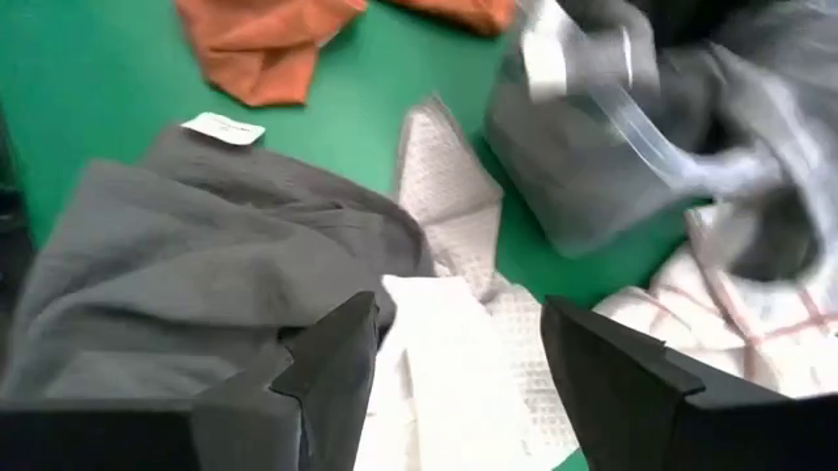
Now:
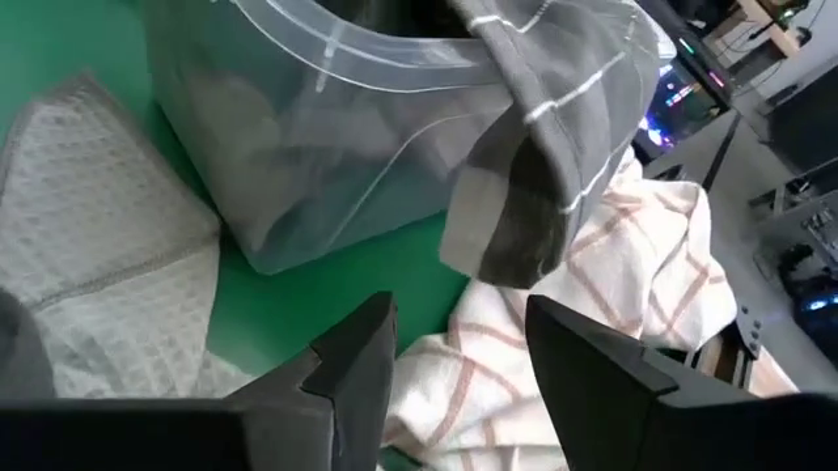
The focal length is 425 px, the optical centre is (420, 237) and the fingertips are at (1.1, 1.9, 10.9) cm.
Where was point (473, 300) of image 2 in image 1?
[672, 270]
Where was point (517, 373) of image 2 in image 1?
[703, 327]
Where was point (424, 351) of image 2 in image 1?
[628, 294]
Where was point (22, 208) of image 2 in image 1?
[413, 175]
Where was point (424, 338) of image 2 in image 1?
[629, 287]
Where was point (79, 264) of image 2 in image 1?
[434, 208]
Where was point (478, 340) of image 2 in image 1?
[673, 297]
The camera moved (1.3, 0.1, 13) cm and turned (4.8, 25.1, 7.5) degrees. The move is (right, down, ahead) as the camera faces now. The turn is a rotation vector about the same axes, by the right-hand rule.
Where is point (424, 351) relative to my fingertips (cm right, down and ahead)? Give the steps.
Same point in image 1: (628, 294)
Lens distortion: small
Corrected for the turn = (628, 294) rotated by (-4.8, -25.1, -7.5) degrees = (436, 310)
Shift in y = 310 - 351 = -41 px
Pixels from centre = 310 - 237 = 73 px
Depth = (focal length × move down - pixels from centre × move ahead) / shift = (425 × 0.1 - 73 × 13) / (-41) = (42.5 - 949) / (-41) = -906.5 / (-41) = 22.1 cm
Right of the camera = (x - centre x) × depth / focal length = (424 - 420) × 22.1 / 425 = 0.2 cm
Down from the camera = (y - centre y) × depth / focal length = (351 - 237) × 22.1 / 425 = 5.9 cm
From the fingertips = (right, down, depth) - fingertips = (0.2, 5.9, 22.1) - (1.1, 1.9, 10.9) = (-0.9, 4.0, 11.2) cm
Would closing now pinch that exact spot? no
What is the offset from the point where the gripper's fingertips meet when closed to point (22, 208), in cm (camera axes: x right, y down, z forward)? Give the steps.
Same point in image 1: (413, 175)
Lens distortion: small
Corrected for the turn = (413, 175) rotated by (-4.8, -25.1, -7.5) degrees = (207, 221)
Shift in x = 207 - 22 = 185 px
Pixels from centre = 207 - 420 = -213 px
Depth = (focal length × move right - pixels from centre × move ahead) / shift = (425 × 1.3 - (-213) × 13) / 185 = (552.5 - (-2769)) / 185 = 3321.5 / 185 = 18.0 cm
Right of the camera ≈ -17.1 cm
Down from the camera ≈ -1.2 cm
From the fingertips = (right, down, depth) - fingertips = (-17.1, -1.2, 18.0) - (1.1, 1.9, 10.9) = (-18.2, -3.1, 7.1) cm
Would closing now pinch that exact spot? no
